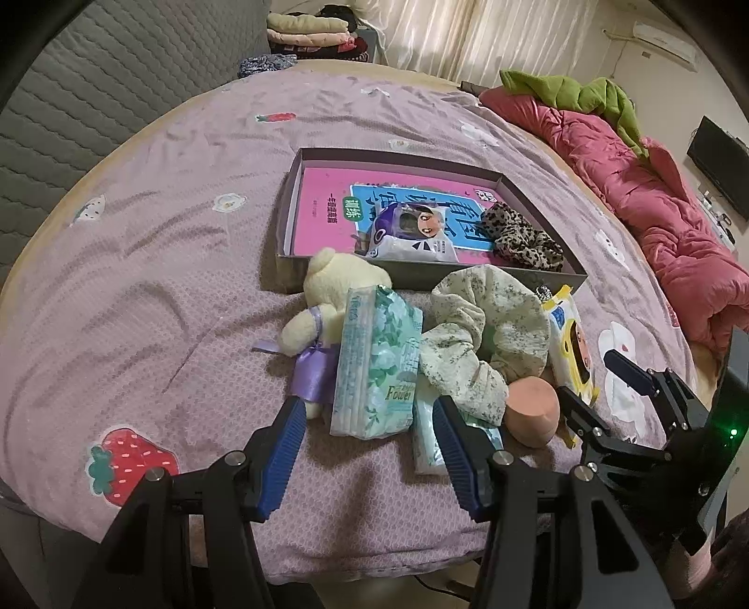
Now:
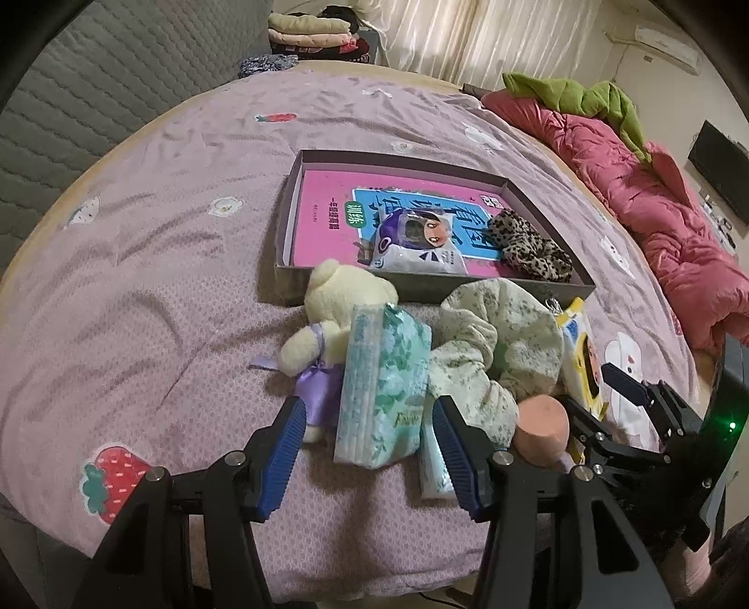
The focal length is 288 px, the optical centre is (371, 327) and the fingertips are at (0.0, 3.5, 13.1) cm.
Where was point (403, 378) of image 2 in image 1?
[394, 354]
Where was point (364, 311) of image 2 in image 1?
[358, 293]
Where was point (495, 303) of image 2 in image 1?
[482, 288]
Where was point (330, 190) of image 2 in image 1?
[329, 186]
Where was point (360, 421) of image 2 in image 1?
[354, 394]
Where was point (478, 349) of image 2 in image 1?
[467, 331]
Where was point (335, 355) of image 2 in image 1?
[332, 336]
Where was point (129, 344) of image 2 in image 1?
[137, 331]
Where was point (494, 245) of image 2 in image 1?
[487, 236]
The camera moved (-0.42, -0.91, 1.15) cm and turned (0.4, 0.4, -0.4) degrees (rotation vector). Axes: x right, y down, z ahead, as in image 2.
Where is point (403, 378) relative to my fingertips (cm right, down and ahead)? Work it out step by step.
Same point in image 1: (394, 354)
Lens distortion: small
With the camera's turn undone = (394, 354) rotated by (-0.4, -0.4, 0.4) degrees = (392, 356)
Parallax in y = 356 - 378 = -22 px
Pixels from centre = 356 - 327 = 29 px
Depth = (focal length × move down - pixels from centre × move ahead) / parallax = (288 × (-0.91) - 29 × 1.15) / (-22) = (-262.08 - 33.35) / (-22) = -295.43 / (-22) = 13.4 cm
Right of the camera = (x - centre x) × depth / focal length = (403 - 371) × 13.4 / 288 = 1.5 cm
Down from the camera = (y - centre y) × depth / focal length = (378 - 327) × 13.4 / 288 = 2.4 cm
From the fingertips = (right, down, depth) - fingertips = (1.5, 2.4, 13.4) - (0.0, 3.5, 13.1) = (1.5, -1.1, 0.3) cm
Would the fingertips close on that exact spot? maybe
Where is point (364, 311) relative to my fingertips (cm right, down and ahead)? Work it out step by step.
Same point in image 1: (358, 293)
Lens distortion: small
With the camera's turn undone = (358, 293) rotated by (-0.4, -0.4, 0.4) degrees = (356, 295)
Parallax in y = 295 - 311 = -16 px
Pixels from centre = 295 - 327 = -32 px
Depth = (focal length × move down - pixels from centre × move ahead) / parallax = (288 × (-0.91) - (-32) × 1.15) / (-16) = (-262.08 - (-36.8)) / (-16) = -225.28 / (-16) = 14.1 cm
Right of the camera = (x - centre x) × depth / focal length = (364 - 371) × 14.1 / 288 = -0.3 cm
Down from the camera = (y - centre y) × depth / focal length = (311 - 327) × 14.1 / 288 = -0.8 cm
From the fingertips = (right, down, depth) - fingertips = (-0.3, -0.8, 14.1) - (0.0, 3.5, 13.1) = (-0.3, -4.3, 1.0) cm
Would the fingertips close on that exact spot? no
